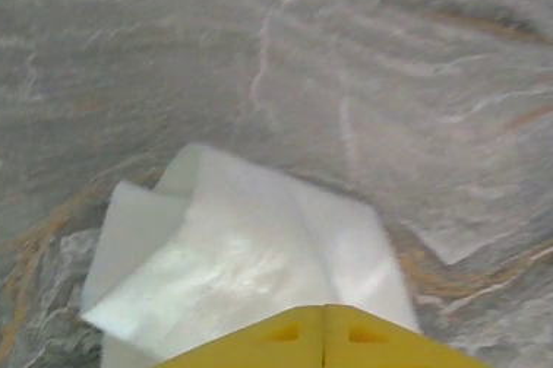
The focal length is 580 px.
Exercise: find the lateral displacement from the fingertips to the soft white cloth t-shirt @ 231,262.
Left by 19 millimetres
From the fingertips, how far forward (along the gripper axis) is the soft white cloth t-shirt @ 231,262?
~29 millimetres
